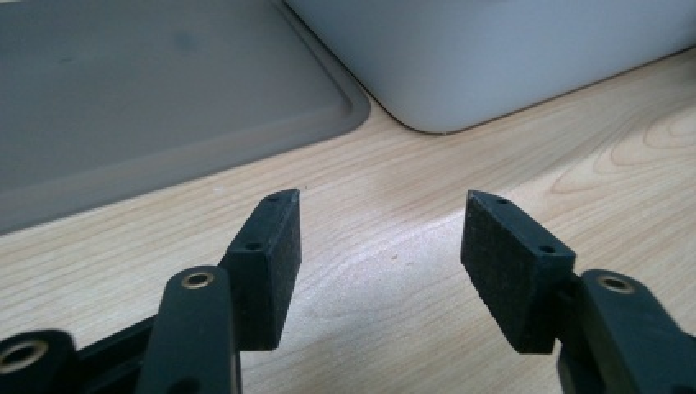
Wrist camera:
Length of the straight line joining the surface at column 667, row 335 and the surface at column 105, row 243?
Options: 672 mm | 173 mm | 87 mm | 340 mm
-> 173 mm
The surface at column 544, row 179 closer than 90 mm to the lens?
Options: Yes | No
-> No
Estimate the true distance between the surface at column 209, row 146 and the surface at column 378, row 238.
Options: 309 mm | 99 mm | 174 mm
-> 99 mm
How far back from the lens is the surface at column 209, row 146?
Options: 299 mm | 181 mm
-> 181 mm
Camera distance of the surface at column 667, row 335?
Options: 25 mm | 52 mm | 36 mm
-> 52 mm
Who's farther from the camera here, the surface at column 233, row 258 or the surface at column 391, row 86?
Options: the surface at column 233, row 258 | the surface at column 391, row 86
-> the surface at column 391, row 86
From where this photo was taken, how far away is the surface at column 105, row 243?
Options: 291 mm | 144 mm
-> 144 mm
